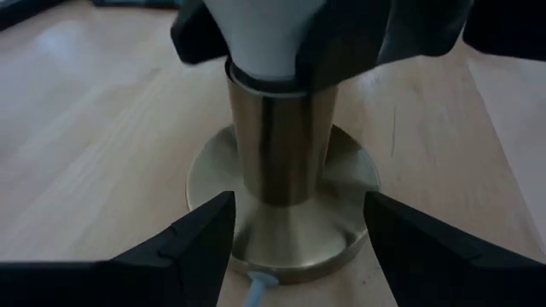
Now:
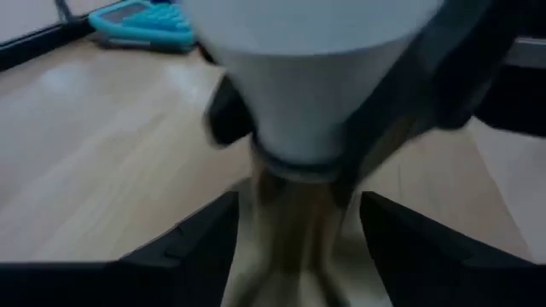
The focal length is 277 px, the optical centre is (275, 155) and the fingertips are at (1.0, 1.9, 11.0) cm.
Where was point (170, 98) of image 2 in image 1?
[165, 53]
